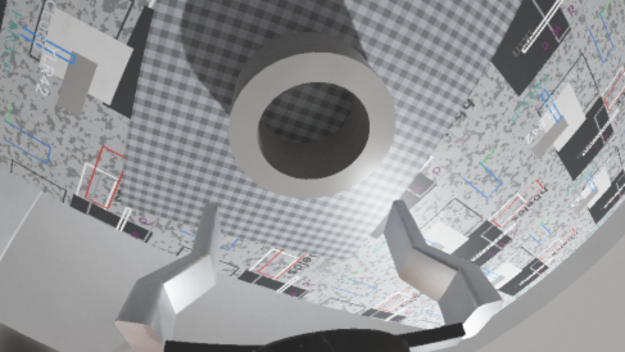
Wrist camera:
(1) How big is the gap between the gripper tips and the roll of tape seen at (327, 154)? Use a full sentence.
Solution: Measured at the fingertips, my distance to the roll of tape seen at (327, 154) is 115 mm.
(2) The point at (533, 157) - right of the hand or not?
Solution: yes
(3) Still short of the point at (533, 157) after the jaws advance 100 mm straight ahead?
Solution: yes
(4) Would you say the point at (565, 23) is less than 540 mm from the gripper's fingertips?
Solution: yes
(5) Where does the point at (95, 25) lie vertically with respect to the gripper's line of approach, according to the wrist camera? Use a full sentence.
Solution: On the wrist cam picture, the point at (95, 25) is away from where the fingers aim, vertically, by 72 mm up.
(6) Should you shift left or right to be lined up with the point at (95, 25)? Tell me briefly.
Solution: The point at (95, 25) lies to the gripper's left.
